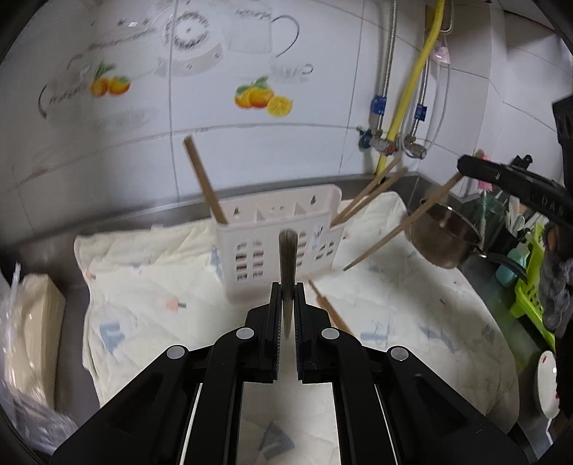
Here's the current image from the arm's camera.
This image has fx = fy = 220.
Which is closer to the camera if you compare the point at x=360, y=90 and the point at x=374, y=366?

The point at x=374, y=366

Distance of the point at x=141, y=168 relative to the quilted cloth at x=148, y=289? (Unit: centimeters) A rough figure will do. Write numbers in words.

Nineteen centimetres

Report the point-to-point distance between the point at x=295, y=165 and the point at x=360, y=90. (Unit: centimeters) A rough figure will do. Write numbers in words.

Twenty-one centimetres

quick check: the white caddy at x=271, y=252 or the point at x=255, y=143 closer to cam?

The white caddy at x=271, y=252

